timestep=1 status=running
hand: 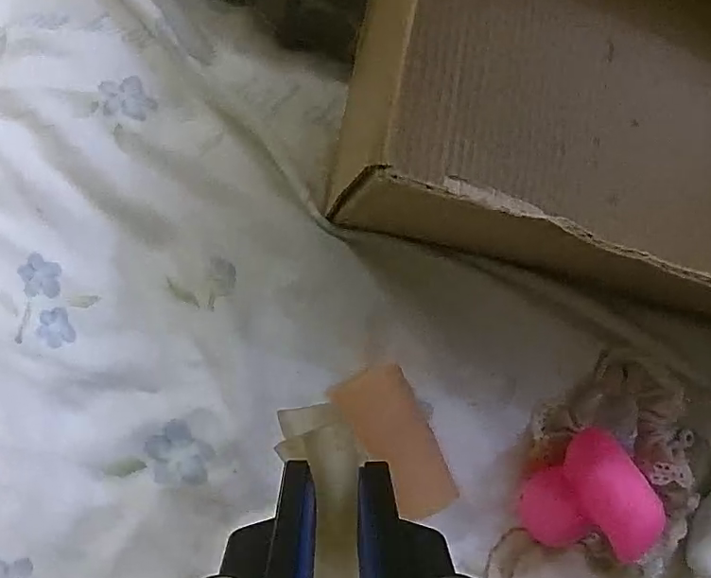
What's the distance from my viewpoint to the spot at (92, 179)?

Roughly 186 millimetres from the viewpoint.

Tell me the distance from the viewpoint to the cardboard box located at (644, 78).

It's roughly 235 millimetres from the lens.

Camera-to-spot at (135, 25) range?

203 millimetres from the camera.

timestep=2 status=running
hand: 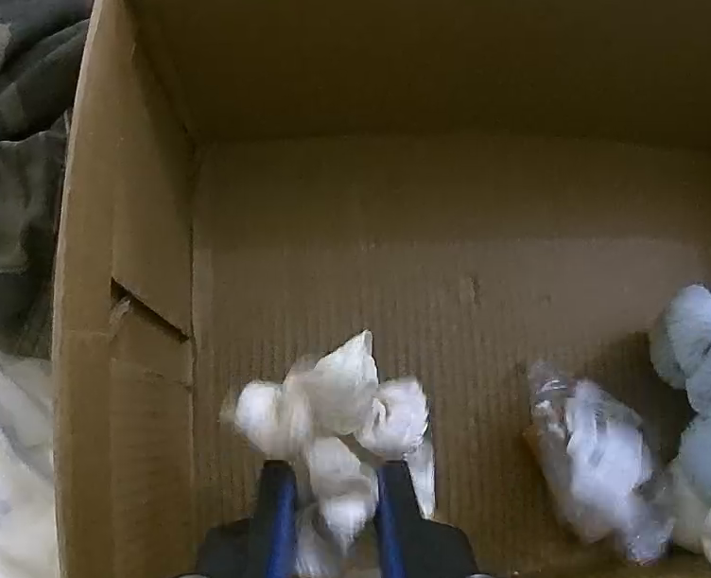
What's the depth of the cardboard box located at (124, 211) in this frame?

The depth is 142 millimetres.

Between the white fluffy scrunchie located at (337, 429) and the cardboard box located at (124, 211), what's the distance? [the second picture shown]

Straight line: 81 millimetres.

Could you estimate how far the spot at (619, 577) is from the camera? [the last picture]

Somewhere near 167 millimetres.

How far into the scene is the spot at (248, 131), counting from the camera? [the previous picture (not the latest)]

I'd estimate 201 millimetres.

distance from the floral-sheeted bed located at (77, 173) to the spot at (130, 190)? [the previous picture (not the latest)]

roughly 22 millimetres

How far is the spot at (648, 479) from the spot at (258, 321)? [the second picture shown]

I get 151 millimetres.

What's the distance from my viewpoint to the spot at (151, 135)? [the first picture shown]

193 millimetres.

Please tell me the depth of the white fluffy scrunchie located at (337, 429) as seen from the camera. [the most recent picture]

About 107 millimetres from the camera.

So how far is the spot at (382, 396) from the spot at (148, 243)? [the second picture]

About 89 millimetres, straight-line.

